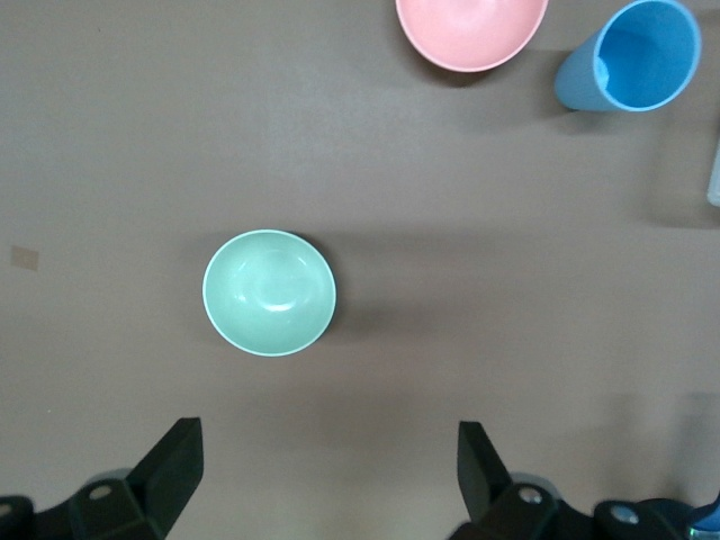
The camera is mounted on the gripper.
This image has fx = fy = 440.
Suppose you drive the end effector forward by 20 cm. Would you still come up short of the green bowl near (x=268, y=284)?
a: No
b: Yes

b

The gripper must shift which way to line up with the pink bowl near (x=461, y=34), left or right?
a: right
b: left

a

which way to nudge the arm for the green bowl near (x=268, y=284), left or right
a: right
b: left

b

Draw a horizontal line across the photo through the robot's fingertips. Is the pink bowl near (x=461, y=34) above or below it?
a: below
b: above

b

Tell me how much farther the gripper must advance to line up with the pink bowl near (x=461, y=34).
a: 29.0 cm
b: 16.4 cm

a

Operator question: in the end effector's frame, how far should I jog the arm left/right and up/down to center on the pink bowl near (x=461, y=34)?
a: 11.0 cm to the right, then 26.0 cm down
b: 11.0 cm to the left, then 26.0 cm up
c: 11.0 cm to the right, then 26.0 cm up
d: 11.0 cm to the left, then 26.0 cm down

c

